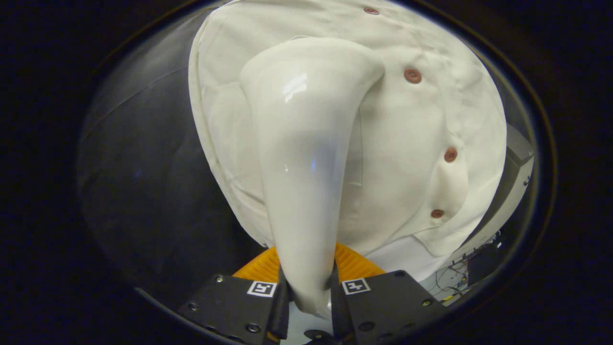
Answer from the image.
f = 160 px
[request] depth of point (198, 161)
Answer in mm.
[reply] Depth: 270mm.
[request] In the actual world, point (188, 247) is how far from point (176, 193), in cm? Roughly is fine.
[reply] About 15cm.
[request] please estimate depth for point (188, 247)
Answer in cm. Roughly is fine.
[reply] Depth: 25cm.
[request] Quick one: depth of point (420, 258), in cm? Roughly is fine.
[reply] The depth is 17cm.
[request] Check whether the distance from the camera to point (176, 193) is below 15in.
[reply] Yes
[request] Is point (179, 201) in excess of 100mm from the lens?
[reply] Yes
